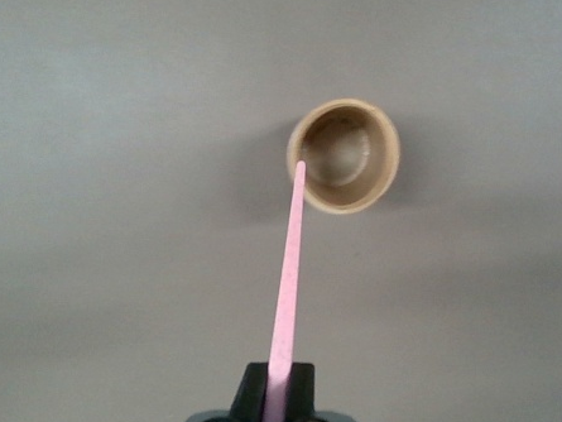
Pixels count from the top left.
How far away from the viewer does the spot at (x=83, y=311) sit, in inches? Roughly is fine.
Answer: Seen from the camera, the spot at (x=83, y=311) lies at a depth of 20 in.
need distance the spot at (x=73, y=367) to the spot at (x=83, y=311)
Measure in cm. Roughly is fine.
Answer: Straight-line distance, the spot at (x=73, y=367) to the spot at (x=83, y=311): 6 cm.
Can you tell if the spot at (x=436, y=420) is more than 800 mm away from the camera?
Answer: no
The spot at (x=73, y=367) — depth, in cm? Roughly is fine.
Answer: The spot at (x=73, y=367) lies at roughly 53 cm from the camera.
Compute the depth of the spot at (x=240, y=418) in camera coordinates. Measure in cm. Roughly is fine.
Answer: Looking through the camera, the spot at (x=240, y=418) is about 13 cm away.
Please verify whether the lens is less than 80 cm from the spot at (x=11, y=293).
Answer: yes
